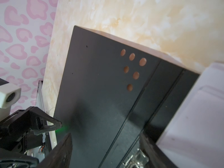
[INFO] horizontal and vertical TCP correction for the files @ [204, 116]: right: 7 centimetres and up: 4 centimetres
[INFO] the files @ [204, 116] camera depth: 7 centimetres
